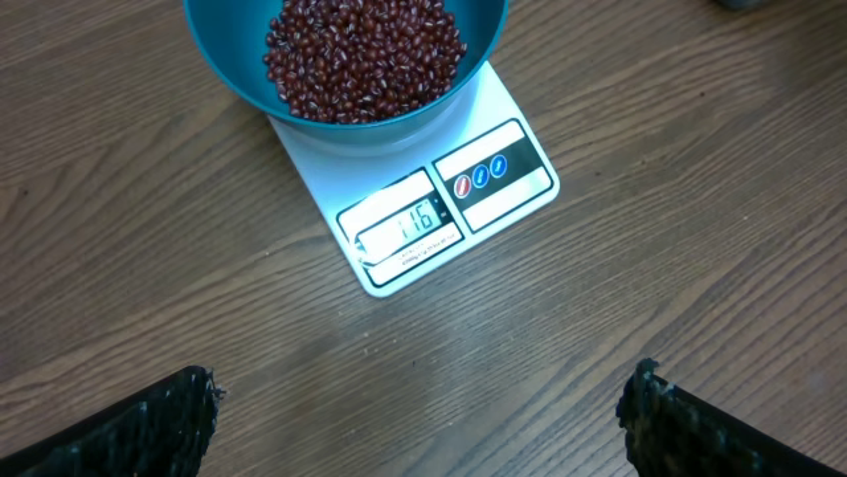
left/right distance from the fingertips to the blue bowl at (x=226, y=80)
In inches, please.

3.8 inches to the left

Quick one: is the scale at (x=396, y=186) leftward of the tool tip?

yes

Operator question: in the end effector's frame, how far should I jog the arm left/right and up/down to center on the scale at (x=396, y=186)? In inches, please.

0.8 inches to the left; 0.9 inches down

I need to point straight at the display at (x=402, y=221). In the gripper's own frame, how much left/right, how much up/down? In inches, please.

0.6 inches to the left; 1.7 inches down

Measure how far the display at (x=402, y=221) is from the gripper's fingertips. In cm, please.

19.6 centimetres

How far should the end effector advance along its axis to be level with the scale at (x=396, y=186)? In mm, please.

202 millimetres

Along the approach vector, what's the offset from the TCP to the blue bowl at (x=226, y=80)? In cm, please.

14.9 centimetres

